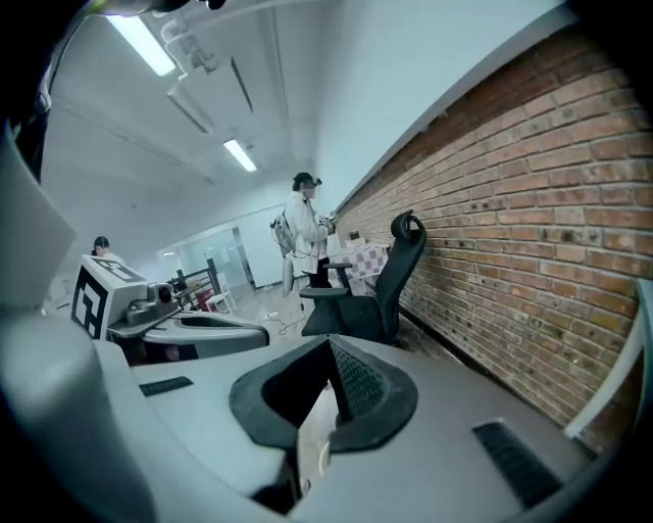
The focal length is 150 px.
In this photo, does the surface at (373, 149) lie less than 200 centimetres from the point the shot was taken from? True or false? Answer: true
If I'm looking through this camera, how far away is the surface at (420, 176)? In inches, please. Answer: about 31.8 inches
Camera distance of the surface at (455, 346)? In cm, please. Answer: about 79.1 centimetres
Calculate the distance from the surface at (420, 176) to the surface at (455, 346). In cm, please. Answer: about 115.4 centimetres
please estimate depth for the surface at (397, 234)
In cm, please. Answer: about 94.4 centimetres
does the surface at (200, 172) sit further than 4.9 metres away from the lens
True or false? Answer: false
